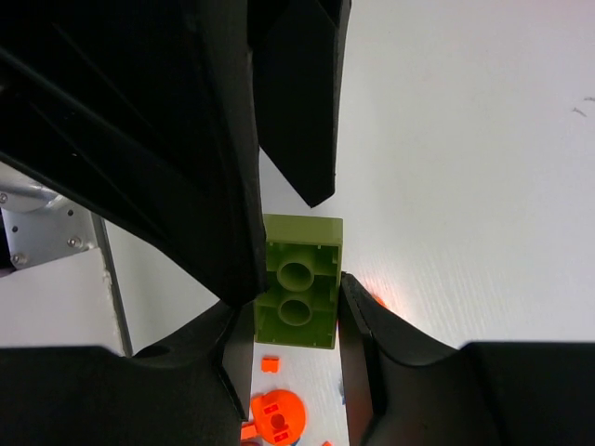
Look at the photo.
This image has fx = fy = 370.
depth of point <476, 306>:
32.8 cm
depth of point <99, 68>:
7.0 cm
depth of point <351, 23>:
35.6 cm
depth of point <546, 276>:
32.5 cm
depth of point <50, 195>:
35.0 cm
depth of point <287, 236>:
12.0 cm
